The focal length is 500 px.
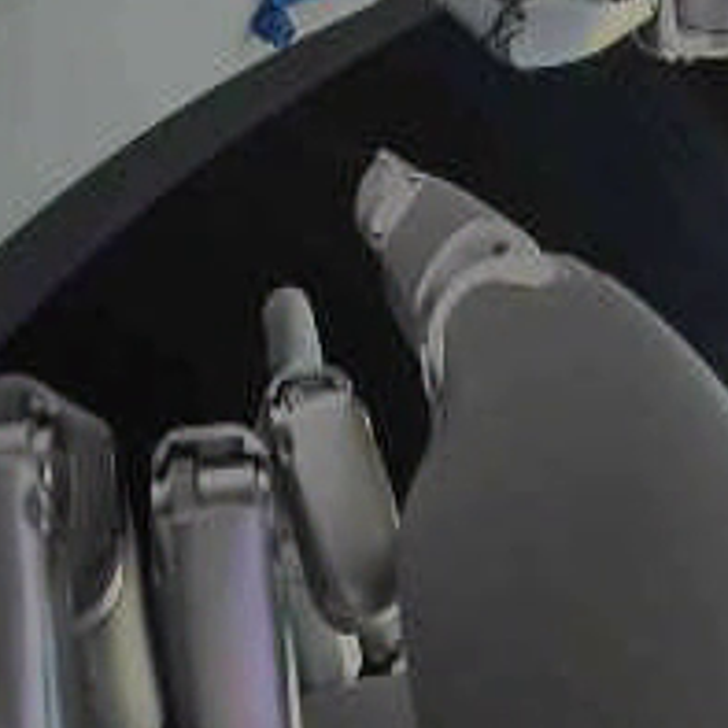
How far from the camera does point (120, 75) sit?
0.689 feet

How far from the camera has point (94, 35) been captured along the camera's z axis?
17.7 cm

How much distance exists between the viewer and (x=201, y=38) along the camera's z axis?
0.800 feet

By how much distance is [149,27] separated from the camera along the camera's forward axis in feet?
0.666

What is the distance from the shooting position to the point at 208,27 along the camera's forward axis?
0.795ft

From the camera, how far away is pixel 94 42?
180mm

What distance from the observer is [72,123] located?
203 millimetres

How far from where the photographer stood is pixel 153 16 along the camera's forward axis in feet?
0.654
